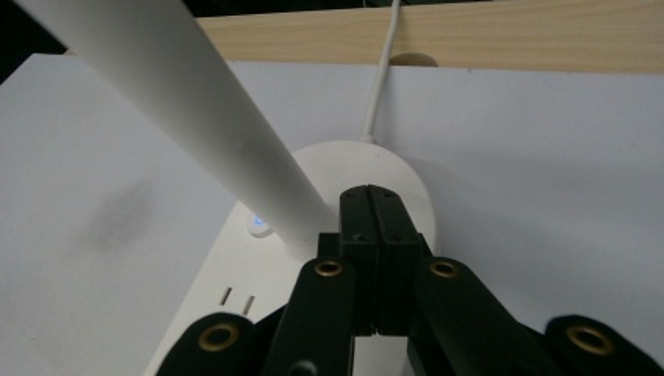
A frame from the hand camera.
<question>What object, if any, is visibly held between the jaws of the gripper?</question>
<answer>No visible object</answer>
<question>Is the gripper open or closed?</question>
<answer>Closed</answer>
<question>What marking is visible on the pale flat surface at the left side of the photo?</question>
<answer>A dark, blurry smudge</answer>
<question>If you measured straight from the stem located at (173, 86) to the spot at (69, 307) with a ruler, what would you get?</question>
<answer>about 21.5 cm</answer>
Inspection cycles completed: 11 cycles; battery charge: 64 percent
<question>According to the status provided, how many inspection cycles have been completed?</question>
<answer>11 cycles</answer>
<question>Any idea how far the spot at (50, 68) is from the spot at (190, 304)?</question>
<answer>about 45.8 cm</answer>
